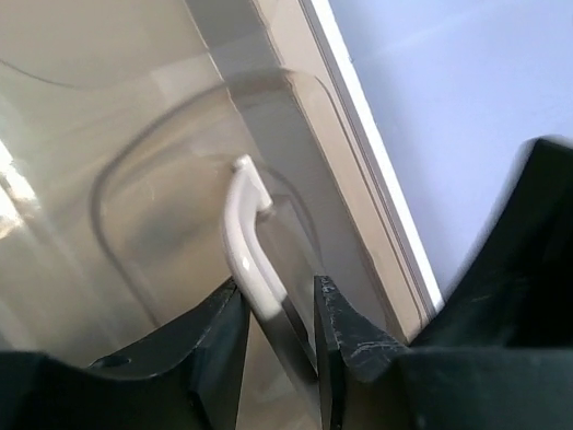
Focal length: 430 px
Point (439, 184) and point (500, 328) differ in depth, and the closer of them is point (500, 328).
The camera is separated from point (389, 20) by 24.8 in.
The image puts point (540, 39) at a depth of 21.4 in.
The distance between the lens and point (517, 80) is 22.8 in.
